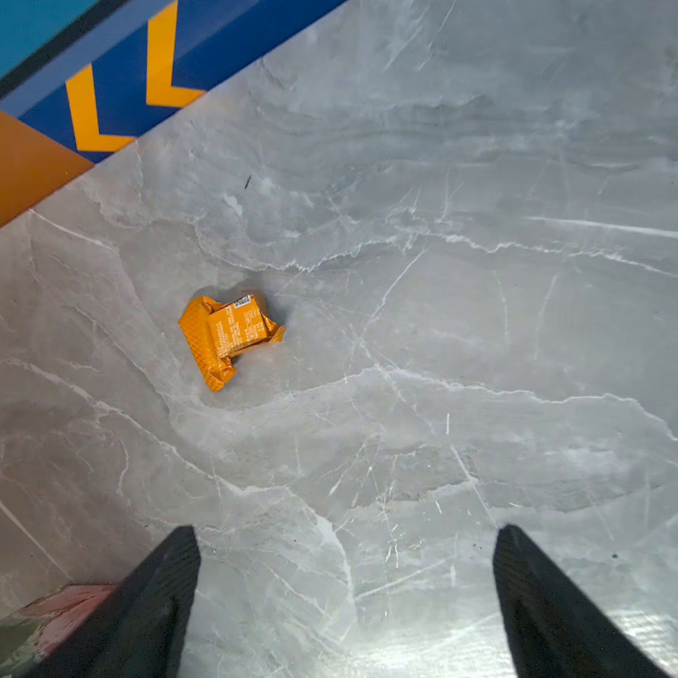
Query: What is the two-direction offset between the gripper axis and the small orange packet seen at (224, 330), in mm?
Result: 83 mm left / 36 mm down.
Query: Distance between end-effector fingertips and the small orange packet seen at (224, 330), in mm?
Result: 203 mm.
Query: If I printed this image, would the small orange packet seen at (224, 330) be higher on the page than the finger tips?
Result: Yes.
